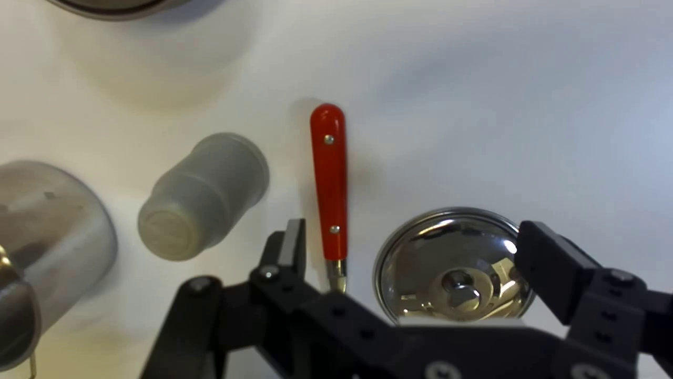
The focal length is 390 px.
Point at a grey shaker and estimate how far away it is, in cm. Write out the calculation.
Location: (205, 194)
Edge pixels: (172, 168), (232, 228)
Span in pixels = √((232 - 172)² + (228 - 168)²) = 85 px
Physical span ≈ 3.7 cm
Depth = focal length × physical span / span in pixels = 390 × 3.7 / 85 = 17.0 cm
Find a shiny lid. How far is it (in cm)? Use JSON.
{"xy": [447, 258], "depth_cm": 21.6}
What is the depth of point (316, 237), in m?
0.23
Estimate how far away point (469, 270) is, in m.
0.22
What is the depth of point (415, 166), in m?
0.21
